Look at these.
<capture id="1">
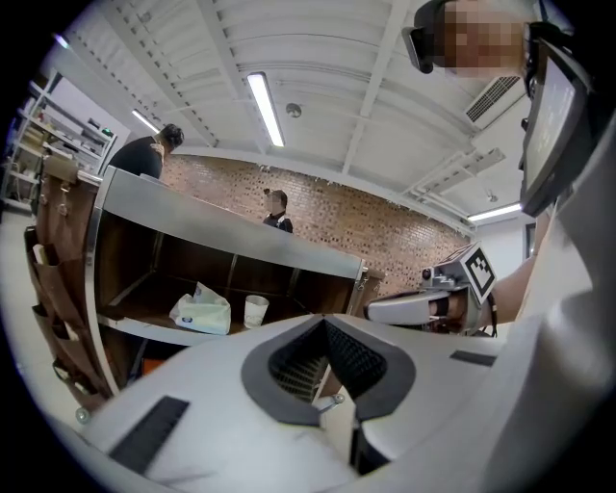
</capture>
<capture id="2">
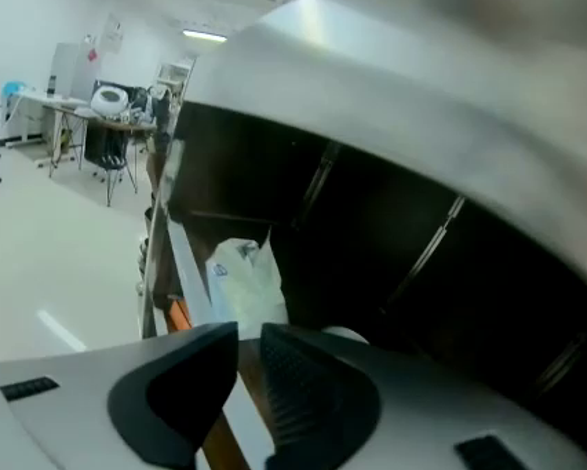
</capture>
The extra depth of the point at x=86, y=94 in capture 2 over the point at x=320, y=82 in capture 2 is 5 feet.
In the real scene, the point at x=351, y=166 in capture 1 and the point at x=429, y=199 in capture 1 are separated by 5 feet, point to point.
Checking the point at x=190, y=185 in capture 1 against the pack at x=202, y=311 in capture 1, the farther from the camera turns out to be the point at x=190, y=185 in capture 1.
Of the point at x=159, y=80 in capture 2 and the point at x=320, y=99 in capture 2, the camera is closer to the point at x=320, y=99 in capture 2.
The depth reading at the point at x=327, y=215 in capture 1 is 8 feet.
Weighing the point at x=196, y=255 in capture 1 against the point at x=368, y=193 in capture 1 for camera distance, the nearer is the point at x=196, y=255 in capture 1.
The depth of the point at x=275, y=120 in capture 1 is 5 feet.
